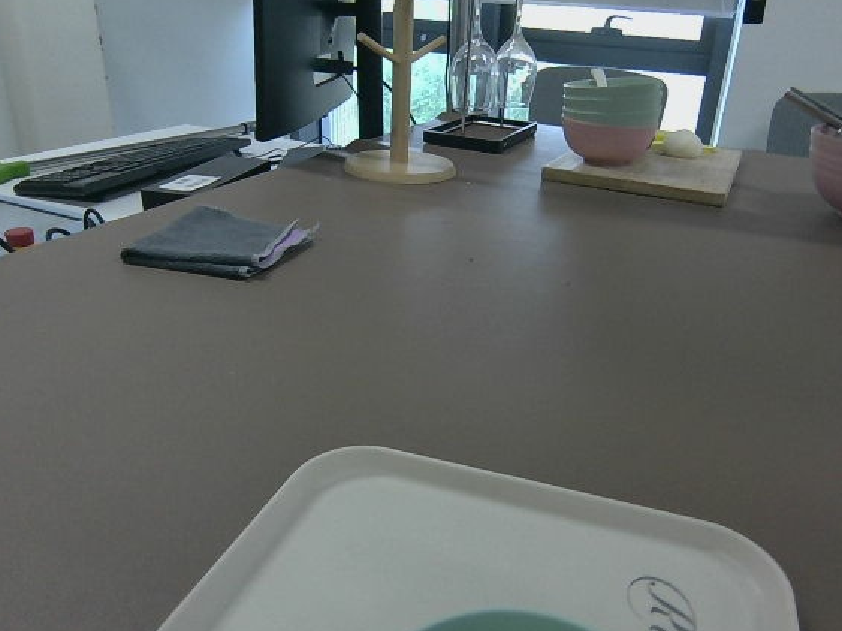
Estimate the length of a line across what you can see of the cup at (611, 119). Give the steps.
Physical span ≈ 12.8 cm
Edges: (563, 119), (660, 119)
Span in pixels = 660 - 563 = 97 px
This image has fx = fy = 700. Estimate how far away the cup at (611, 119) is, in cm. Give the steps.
Depth = focal length · physical span / span in pixels = 700 · 12.8 / 97 = 92.4 cm
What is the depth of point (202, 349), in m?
0.445
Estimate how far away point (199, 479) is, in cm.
33.1
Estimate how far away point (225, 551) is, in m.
0.290
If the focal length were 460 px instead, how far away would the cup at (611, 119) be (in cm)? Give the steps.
Depth = focal length · physical span / span in pixels = 460 · 12.8 / 97 = 60.7 cm
